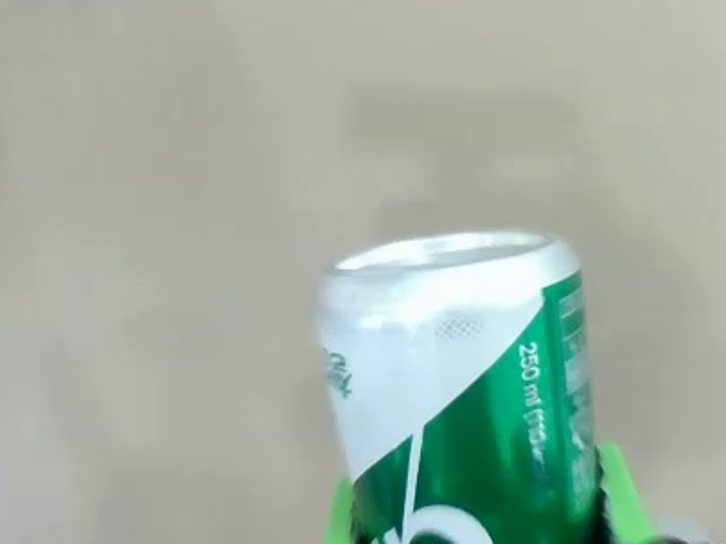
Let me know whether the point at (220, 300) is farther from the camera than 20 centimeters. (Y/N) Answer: Y
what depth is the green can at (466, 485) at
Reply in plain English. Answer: Its depth is about 10.7 centimeters.
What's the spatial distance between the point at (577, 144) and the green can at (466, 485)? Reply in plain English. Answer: Roughly 16.2 centimeters.
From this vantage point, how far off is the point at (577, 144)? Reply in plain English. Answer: Maybe 23.1 centimeters.
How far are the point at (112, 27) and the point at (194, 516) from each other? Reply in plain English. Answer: That's roughly 20.7 centimeters.
